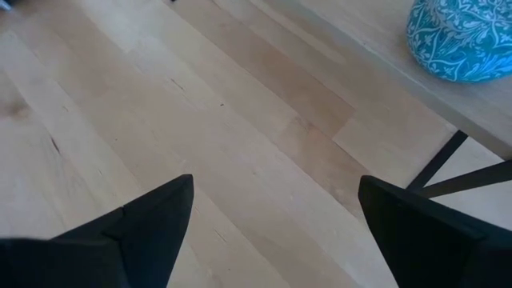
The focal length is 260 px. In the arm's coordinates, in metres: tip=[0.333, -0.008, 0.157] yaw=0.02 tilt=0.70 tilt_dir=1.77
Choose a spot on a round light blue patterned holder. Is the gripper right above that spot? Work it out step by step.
Round light blue patterned holder: at (459, 29)
Going straight down, the gripper lands at: (288, 214)
Gap right in the image ≈ 0.079 m
Gap up in the image ≈ 0.065 m
Image right, in the arm's axes = (cos(yaw), sin(yaw)) = (cos(0.02), sin(0.02)) = (1.000, 0.020)
Image up, in the arm's axes = (-sin(yaw), cos(yaw)) = (-0.020, 1.000)
Move = gap right · image right + gap up · image up = 0.079 · (1.000, 0.020) + 0.065 · (-0.020, 1.000) = (0.078, 0.067) m
Goal = tip + move = (0.333, -0.008) + (0.078, 0.067) = (0.411, 0.059) m
Distance to move = √(0.078² + 0.067²) = 0.103 m
Lined up (within 0.02 m)? 0.103 ≥ 0.02, so no
